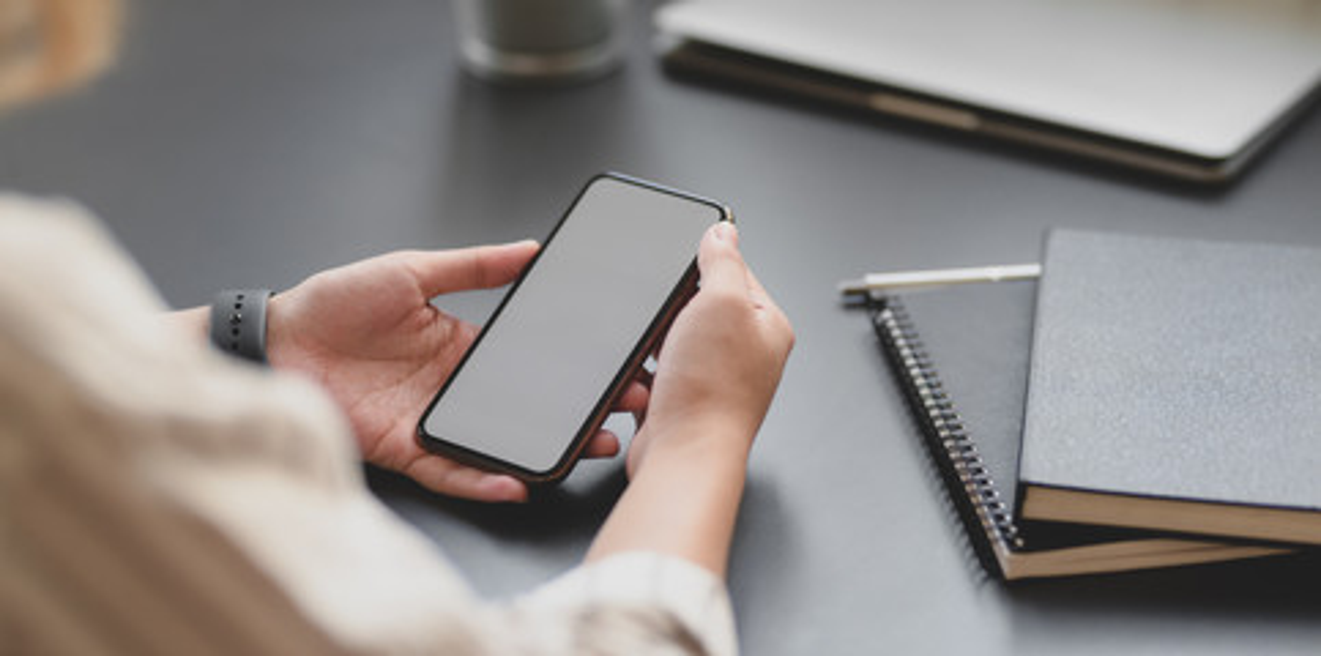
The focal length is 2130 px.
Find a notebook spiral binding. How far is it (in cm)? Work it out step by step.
Position in the image: (944, 422)
Opposite edges: (879, 299), (1010, 550)
Size in pixels = √((1010 - 879)² + (550 - 299)²) = 283 px
Actual size ≈ 11.9 cm
Depth = focal length × actual size / size in pixels = 2130 × 11.9 / 283 = 89.6 cm
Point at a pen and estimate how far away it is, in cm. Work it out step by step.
Position in the image: (936, 277)
Opposite edges: (841, 285), (1040, 269)
Size in pixels = √((1040 - 841)² + (285 - 269)²) = 200 px
Actual size ≈ 9.2 cm
Depth = focal length × actual size / size in pixels = 2130 × 9.2 / 200 = 98.0 cm
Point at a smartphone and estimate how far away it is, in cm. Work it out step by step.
Position in the image: (572, 329)
Opposite edges: (469, 463), (679, 192)
Size in pixels = √((679 - 469)² + (463 - 192)²) = 343 px
Actual size ≈ 14.6 cm
Depth = focal length × actual size / size in pixels = 2130 × 14.6 / 343 = 90.7 cm
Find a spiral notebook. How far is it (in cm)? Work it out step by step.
Position in the image: (988, 430)
Opposite edges: (901, 299), (1109, 567)
Size in pixels = √((1109 - 901)² + (567 - 299)²) = 339 px
Actual size ≈ 14.3 cm
Depth = focal length × actual size / size in pixels = 2130 × 14.3 / 339 = 89.8 cm
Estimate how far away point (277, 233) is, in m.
1.069
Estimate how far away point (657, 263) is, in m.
0.918
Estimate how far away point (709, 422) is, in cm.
85.3
